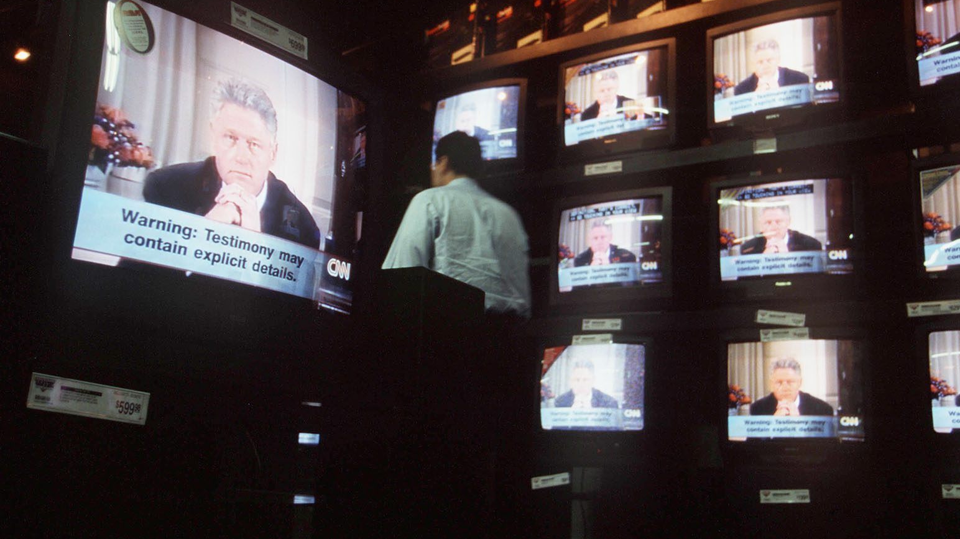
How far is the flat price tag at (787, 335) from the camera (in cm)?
266.8
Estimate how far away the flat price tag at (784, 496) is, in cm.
249.0
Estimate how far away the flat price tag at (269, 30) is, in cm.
142.4
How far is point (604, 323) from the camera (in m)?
2.957
